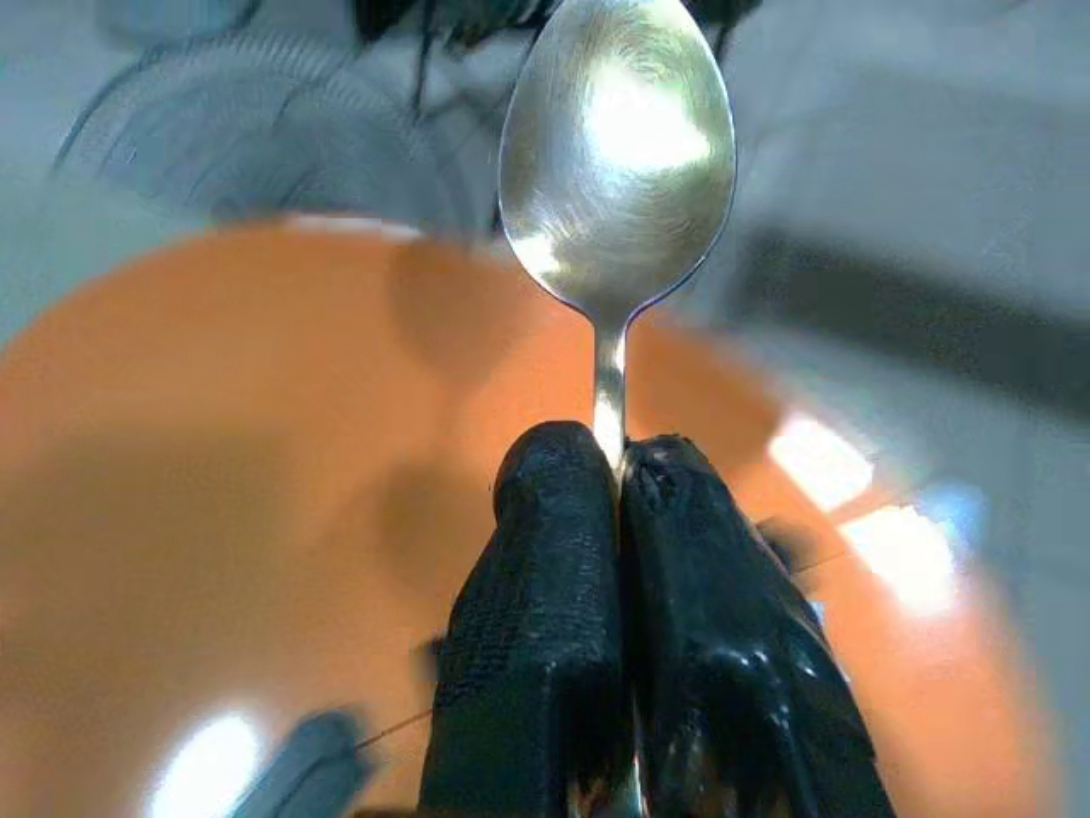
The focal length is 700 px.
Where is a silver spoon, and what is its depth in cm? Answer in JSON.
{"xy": [615, 155], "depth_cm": 11.9}
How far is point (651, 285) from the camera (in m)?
0.122
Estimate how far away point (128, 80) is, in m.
0.568
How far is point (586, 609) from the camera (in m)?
0.061
